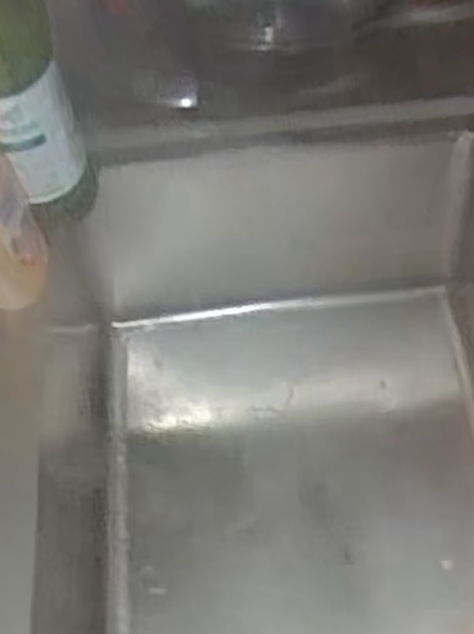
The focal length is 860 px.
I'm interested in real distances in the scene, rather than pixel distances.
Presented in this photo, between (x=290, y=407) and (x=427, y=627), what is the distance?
0.294 metres

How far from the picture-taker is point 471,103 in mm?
888

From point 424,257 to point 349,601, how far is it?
1.356ft

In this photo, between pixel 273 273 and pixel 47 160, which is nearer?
pixel 47 160

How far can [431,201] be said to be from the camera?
0.929 metres

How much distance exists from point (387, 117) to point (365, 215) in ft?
0.335

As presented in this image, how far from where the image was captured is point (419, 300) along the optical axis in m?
1.053

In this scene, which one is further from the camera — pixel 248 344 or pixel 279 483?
pixel 248 344

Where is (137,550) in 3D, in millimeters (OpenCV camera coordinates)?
(-95, 223, 813)

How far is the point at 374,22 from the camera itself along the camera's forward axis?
114.4cm

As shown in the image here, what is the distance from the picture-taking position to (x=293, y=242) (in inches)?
41.40

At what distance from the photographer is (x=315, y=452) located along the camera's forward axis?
3.028ft

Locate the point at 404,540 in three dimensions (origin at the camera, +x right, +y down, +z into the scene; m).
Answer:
(0.169, 0.225, 0.839)

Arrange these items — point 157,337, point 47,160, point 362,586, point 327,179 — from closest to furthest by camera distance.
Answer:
1. point 47,160
2. point 362,586
3. point 327,179
4. point 157,337

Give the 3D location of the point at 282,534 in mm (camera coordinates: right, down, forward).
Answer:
(45, 219, 846)

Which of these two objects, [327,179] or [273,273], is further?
[273,273]

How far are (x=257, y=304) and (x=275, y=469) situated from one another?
20.8cm

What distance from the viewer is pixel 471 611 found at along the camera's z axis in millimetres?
781

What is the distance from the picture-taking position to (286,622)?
0.793 metres

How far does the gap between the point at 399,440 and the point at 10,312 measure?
0.441m

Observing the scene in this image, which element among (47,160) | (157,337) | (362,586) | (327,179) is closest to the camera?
(47,160)

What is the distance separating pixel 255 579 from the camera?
32.31 inches

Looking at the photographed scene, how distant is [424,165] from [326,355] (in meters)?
0.281
